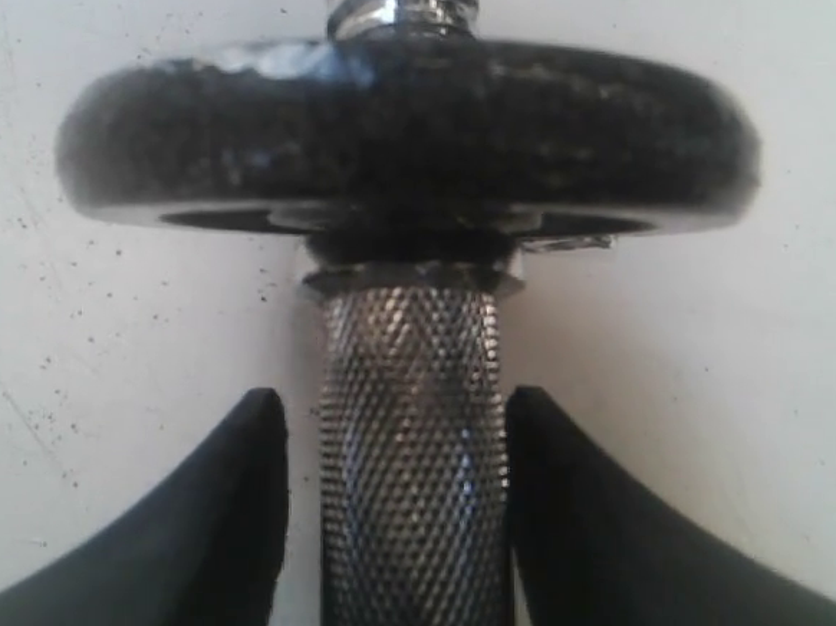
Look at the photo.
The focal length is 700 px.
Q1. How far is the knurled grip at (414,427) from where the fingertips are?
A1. My estimate: 4.1 cm.

